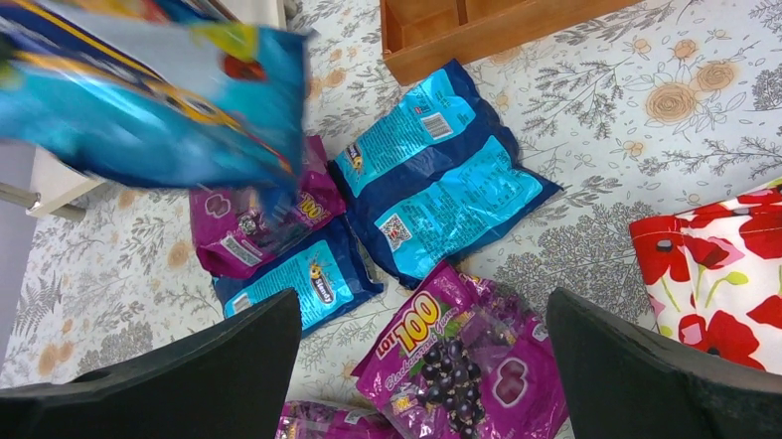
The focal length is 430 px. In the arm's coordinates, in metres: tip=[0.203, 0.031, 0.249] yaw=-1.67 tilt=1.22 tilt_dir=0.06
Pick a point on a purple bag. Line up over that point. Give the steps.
Purple bag: at (457, 372)
Where the gripper would land: (532, 341)
Gap right in the image ≈ -0.055 m
Gap up in the image ≈ -0.023 m
Image right, in the arm's axes = (cos(yaw), sin(yaw)) = (cos(-1.67), sin(-1.67)) = (-0.099, -0.995)
Image up, in the arm's axes = (-sin(yaw), cos(yaw)) = (0.995, -0.099)
Move = gap right × image right + gap up × image up = -0.055 × (-0.099, -0.995) + (-0.023) × (0.995, -0.099) = (-0.017, 0.057) m
Target = tip + move = (0.203, 0.031) + (-0.017, 0.057) = (0.186, 0.088) m
Length of the move = √((-0.017)² + 0.057²) = 0.059 m
Already lined up (within 0.02 m)? 0.059 ≥ 0.02, so no
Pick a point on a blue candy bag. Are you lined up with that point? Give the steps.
Blue candy bag: at (437, 188)
Where the gripper would land: (532, 341)
Gap right in the image ≈ -0.080 m
Gap up in the image ≈ 0.146 m
Image right, in the arm's axes = (cos(yaw), sin(yaw)) = (cos(-1.67), sin(-1.67)) = (-0.099, -0.995)
Image up, in the arm's axes = (-sin(yaw), cos(yaw)) = (0.995, -0.099)
Move = gap right × image right + gap up × image up = -0.080 × (-0.099, -0.995) + 0.146 × (0.995, -0.099) = (0.153, 0.065) m
Target = tip + move = (0.203, 0.031) + (0.153, 0.065) = (0.356, 0.096) m
Length of the move = √(0.153² + 0.065²) = 0.166 m
Lined up (within 0.02 m)? 0.166 ≥ 0.02, so no
